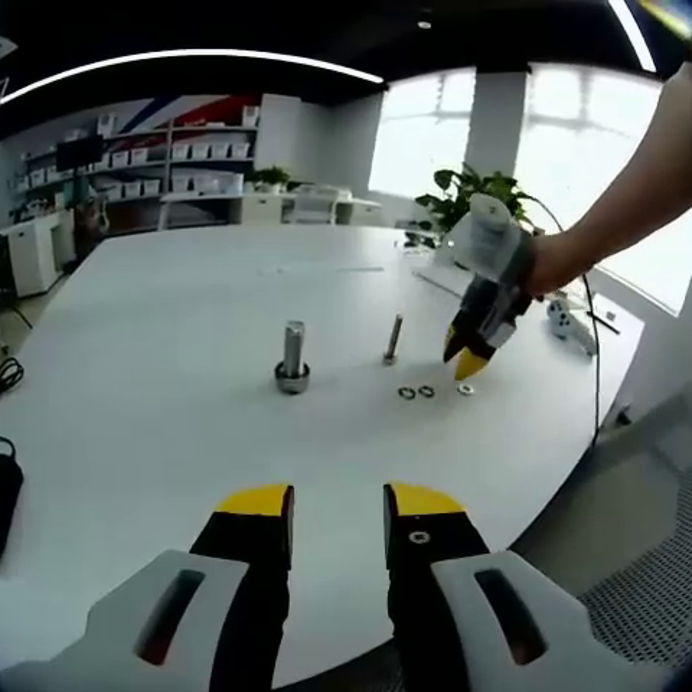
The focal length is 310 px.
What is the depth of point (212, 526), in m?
0.075
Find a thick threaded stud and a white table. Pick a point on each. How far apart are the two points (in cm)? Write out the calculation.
Thick threaded stud: pixel (293, 353), depth ≈ 28.1 cm
White table: pixel (129, 418), depth ≈ 22.8 cm
Gap in the image plane ≈ 16.1 cm
Depth gap = 28.1 − 22.8 = 5.3 cm
Total distance = √(gap in the image plane² + depth gap²) = √(16.1² + 5.3²) = 16.9 cm
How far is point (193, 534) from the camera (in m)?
0.159
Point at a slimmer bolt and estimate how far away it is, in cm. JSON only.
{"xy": [392, 339], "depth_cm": 35.5}
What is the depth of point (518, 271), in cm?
25.0
